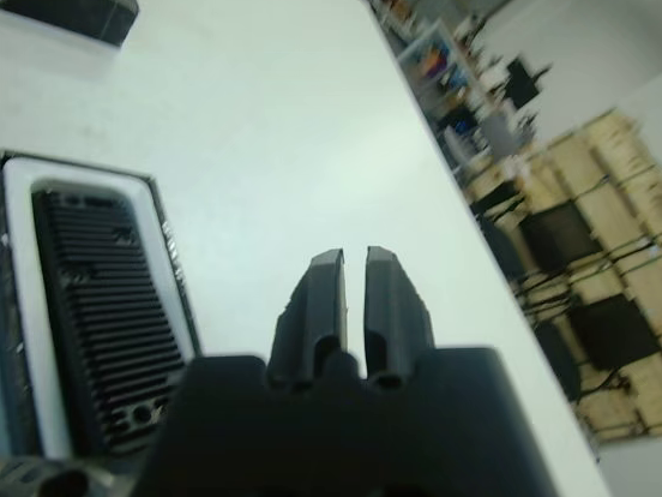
| less depth (pixel column 202, row 65 vs pixel column 559, row 359) | Pixel column 202, row 65. |
| pixel column 1, row 349 z-depth | 0.10 m. |
| line length pixel column 559, row 359 to pixel column 613, row 289 | 0.90 m. |
